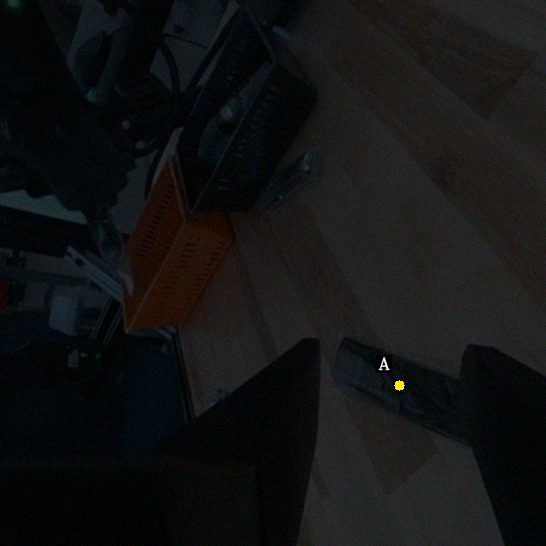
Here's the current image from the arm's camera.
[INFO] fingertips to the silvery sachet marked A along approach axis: 139 millimetres
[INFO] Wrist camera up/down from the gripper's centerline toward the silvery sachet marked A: down
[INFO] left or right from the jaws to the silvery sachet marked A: right
